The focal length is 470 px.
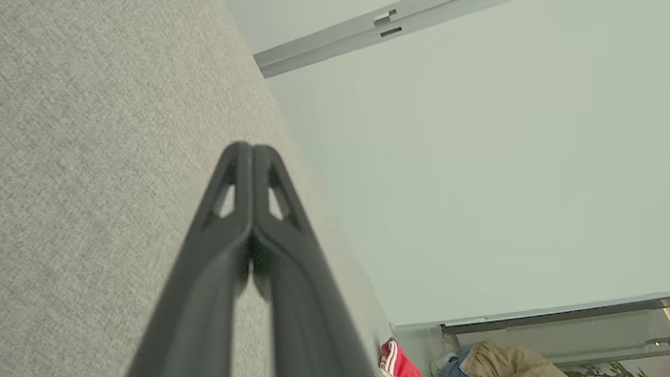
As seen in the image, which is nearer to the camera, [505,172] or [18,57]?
[18,57]

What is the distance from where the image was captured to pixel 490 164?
980 millimetres

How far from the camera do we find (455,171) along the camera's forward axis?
991 millimetres

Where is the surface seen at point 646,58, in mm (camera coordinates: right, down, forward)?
(493, -211, 825)

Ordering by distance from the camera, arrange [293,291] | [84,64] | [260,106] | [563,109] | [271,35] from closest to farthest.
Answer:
[293,291]
[84,64]
[260,106]
[271,35]
[563,109]

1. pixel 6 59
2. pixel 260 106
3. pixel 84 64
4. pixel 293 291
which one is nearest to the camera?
pixel 293 291

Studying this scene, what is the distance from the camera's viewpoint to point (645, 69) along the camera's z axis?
840mm

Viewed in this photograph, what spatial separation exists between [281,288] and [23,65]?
6.17 inches

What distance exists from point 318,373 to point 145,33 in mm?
238

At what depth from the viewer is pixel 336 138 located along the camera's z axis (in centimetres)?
92.9

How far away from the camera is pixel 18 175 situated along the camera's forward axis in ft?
0.504

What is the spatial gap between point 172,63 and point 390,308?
1.172 m

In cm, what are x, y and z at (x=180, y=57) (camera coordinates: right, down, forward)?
(-9.7, -8.4, 27.9)

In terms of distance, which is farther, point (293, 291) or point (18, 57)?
point (18, 57)

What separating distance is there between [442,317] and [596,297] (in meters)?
0.354

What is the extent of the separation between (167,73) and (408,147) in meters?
0.726

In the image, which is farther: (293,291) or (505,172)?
(505,172)

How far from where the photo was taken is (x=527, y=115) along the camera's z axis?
898mm

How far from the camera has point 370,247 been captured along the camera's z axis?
1.165 meters

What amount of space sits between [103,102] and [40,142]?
0.045 m

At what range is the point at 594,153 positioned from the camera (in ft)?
3.158

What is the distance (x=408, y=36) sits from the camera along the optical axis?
2.545 ft

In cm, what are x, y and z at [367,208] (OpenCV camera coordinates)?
(6.8, 4.1, 106.8)
